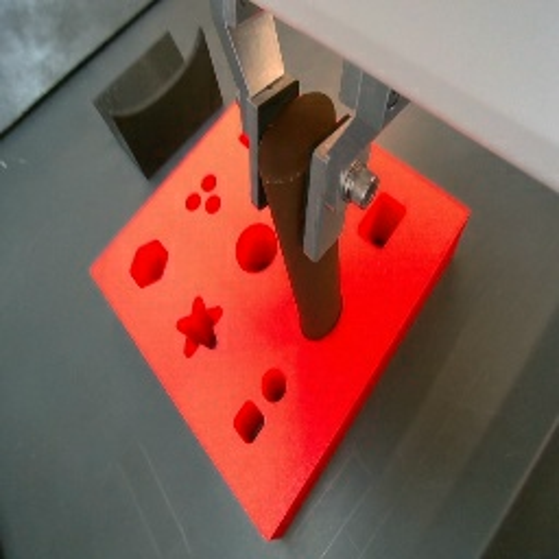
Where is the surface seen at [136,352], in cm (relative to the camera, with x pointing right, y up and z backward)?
(-13.0, -5.1, -32.4)

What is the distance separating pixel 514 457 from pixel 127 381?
1.034ft

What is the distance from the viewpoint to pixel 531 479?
9.10 inches

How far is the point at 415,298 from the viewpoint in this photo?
24.4 cm

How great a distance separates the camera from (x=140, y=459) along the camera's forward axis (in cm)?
28.7

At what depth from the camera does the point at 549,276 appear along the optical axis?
280mm

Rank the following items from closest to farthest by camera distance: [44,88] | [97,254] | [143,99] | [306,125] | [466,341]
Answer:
[306,125], [466,341], [97,254], [143,99], [44,88]

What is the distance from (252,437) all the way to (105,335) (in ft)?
0.570

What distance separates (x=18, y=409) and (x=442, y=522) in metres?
0.373

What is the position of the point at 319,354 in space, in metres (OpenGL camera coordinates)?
(0.033, -0.039, -0.241)

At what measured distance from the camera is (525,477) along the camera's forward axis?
0.235 m

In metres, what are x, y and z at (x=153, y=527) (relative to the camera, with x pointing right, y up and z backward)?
(-0.094, -0.145, -0.266)

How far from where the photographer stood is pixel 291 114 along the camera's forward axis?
0.438ft

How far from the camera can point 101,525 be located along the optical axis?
10.78 inches

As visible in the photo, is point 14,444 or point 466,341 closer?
point 466,341

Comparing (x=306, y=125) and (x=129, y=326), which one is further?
(x=129, y=326)

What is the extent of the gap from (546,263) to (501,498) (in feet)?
0.501

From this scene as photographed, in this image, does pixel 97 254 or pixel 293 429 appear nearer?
pixel 293 429

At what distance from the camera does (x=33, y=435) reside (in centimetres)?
31.2

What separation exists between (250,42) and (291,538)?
241 millimetres

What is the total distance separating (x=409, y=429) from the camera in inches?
10.18

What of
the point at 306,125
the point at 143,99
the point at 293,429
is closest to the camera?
the point at 306,125
